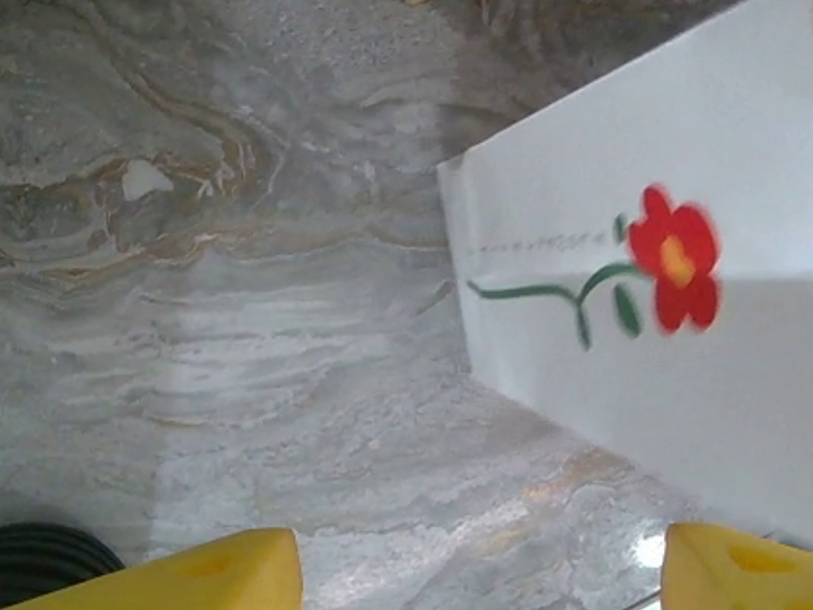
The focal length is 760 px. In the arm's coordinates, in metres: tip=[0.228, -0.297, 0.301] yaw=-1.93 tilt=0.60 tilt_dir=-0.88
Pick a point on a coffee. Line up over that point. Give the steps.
Coffee: at (4, 572)
Where the gripper would land: (286, 396)
Error right in the image ≈ -0.103 m
Error up in the image ≈ -0.056 m
Image right, in the arm's axes = (cos(yaw), sin(yaw)) = (cos(-1.93), sin(-1.93)) = (-0.352, -0.936)
Image up, in the arm's axes = (-sin(yaw), cos(yaw)) = (0.936, -0.352)
Move = error right × image right + error up × image up = -0.103 × (-0.352, -0.936) + (-0.056) × (0.936, -0.352) = (-0.016, 0.116) m
Target = tip + move = (0.228, -0.297) + (-0.016, 0.116) = (0.212, -0.181) m
Distance to move = √((-0.016)² + 0.116²) = 0.117 m
Lined up before moving (within 0.02 m)? 0.117 ≥ 0.02, so no
